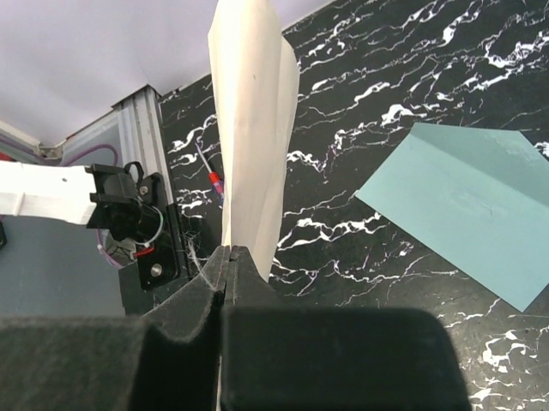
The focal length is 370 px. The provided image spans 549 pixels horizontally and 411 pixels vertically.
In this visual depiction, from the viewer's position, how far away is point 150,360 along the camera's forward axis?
37 millimetres

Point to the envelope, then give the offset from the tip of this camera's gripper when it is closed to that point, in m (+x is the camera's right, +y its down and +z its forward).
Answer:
(486, 201), offset (0.260, -0.023, 0.292)

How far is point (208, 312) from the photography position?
0.079 metres

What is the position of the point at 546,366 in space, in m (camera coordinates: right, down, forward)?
(0.260, 0.155, 0.369)

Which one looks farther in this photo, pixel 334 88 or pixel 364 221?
pixel 334 88

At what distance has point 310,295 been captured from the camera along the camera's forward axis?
1.554ft

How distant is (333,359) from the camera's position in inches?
1.23

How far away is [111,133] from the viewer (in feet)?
2.411

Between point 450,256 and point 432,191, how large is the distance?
8.2 cm

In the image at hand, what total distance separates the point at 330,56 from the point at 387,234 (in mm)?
307

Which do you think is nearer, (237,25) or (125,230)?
(237,25)

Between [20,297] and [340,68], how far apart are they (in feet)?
2.302

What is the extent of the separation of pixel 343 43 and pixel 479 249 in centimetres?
37.1

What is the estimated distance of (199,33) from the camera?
668 mm

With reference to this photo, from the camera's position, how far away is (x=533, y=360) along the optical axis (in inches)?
14.74

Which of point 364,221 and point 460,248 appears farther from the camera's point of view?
point 364,221

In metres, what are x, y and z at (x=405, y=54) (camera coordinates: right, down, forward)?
(0.188, -0.219, 0.550)

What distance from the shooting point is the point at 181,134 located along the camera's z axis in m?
0.658
